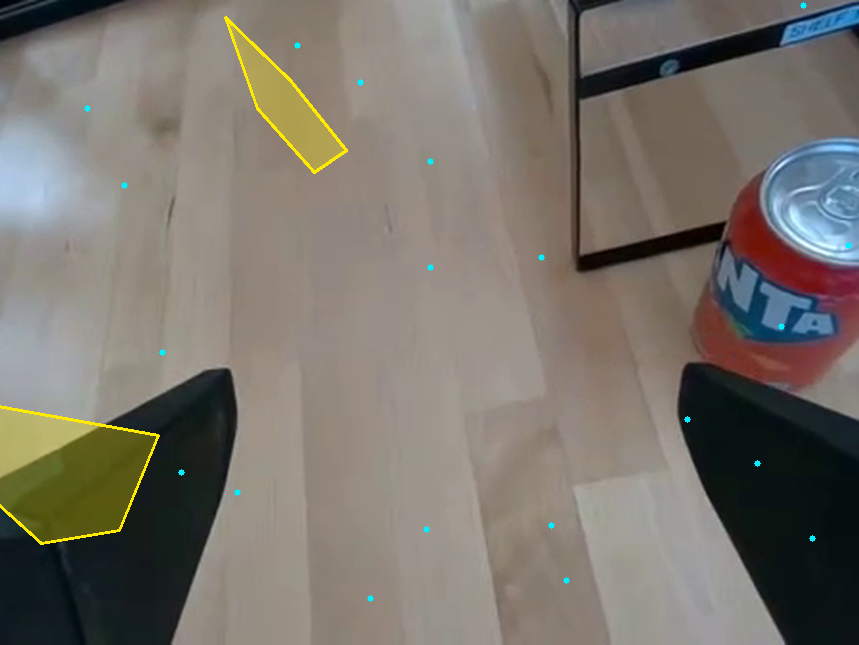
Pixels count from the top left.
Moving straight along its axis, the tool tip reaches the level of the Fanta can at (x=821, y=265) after 4in.
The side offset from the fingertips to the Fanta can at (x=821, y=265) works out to 5in right.
